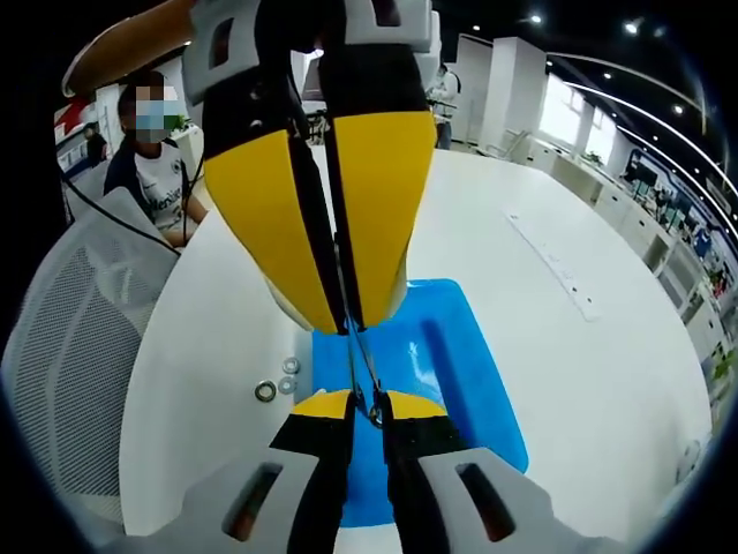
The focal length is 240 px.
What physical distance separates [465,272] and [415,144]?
27.2 centimetres

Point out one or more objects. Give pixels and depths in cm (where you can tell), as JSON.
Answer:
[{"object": "white power strip", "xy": [556, 269], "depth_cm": 31.1}, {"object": "washers", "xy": [285, 384], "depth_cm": 18.0}, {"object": "container", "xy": [456, 347], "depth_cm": 19.0}, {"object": "thin metal tweezers", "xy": [352, 347]}]

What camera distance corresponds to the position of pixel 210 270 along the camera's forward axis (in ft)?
0.88

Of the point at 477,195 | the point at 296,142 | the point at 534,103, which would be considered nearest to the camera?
the point at 296,142

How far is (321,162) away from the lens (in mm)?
571

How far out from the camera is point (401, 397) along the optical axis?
0.09m

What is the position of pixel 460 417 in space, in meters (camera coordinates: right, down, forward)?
(0.071, 0.106, 0.162)

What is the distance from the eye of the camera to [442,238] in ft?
1.12

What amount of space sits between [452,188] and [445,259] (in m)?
0.26

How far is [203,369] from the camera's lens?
0.18 m

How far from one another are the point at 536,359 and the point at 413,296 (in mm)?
153

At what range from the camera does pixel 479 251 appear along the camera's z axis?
327mm

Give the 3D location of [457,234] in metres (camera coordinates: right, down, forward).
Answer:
(0.132, -0.072, 0.352)

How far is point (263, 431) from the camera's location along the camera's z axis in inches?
5.88

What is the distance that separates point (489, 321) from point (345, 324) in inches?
8.81

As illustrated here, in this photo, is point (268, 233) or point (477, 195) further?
point (477, 195)

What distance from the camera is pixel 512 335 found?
0.23m

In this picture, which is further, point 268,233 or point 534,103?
point 534,103
